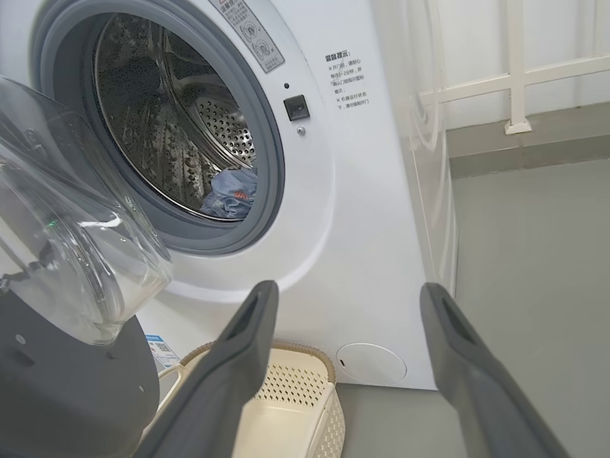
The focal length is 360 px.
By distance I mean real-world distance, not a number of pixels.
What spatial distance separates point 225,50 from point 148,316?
0.484m

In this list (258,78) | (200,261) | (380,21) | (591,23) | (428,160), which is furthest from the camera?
(591,23)

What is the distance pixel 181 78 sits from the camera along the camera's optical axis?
2.228 feet

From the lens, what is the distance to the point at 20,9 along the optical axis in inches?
14.36

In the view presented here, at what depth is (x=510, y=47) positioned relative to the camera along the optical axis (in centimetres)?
87.0

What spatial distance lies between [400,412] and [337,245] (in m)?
0.287

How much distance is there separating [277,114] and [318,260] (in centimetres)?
17.2

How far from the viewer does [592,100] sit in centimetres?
95.0

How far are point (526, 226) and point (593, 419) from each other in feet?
1.471

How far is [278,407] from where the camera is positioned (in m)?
0.606

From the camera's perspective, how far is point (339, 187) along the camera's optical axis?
1.192 ft

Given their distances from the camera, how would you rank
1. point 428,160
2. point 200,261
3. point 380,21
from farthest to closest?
point 200,261, point 428,160, point 380,21

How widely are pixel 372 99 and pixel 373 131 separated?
0.093 feet

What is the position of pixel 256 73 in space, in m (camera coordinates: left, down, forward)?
(0.045, -0.147, 0.345)

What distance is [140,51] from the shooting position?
56.8cm

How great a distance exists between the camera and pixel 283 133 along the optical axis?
14.66 inches

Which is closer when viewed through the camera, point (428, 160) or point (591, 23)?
point (428, 160)

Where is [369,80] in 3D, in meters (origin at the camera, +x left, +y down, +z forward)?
(-0.054, -0.124, 0.296)

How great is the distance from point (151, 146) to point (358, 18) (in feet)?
1.649

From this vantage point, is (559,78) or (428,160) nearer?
(428,160)

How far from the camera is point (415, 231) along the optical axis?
36.0cm

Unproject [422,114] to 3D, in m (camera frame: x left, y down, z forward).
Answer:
(-0.138, -0.134, 0.409)

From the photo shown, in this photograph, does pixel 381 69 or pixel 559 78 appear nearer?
pixel 381 69
